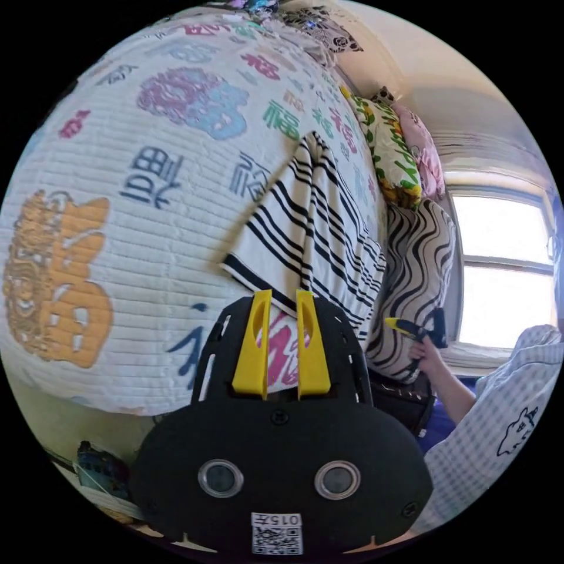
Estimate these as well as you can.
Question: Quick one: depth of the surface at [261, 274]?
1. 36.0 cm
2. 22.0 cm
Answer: 2. 22.0 cm

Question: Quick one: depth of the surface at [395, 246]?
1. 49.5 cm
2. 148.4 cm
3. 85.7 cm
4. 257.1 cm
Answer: 3. 85.7 cm

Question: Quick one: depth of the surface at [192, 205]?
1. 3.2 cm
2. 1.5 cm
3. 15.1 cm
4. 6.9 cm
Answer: 3. 15.1 cm

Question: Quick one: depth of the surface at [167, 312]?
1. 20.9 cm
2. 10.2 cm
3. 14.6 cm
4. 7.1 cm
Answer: 3. 14.6 cm

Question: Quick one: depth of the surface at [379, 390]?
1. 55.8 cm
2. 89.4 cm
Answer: 1. 55.8 cm

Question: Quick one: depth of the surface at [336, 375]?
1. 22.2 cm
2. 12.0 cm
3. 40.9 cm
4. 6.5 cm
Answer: 4. 6.5 cm

